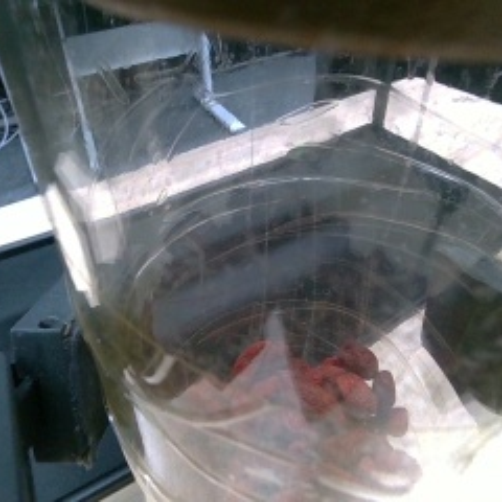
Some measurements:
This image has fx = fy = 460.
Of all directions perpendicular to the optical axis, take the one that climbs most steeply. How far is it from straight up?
40 deg

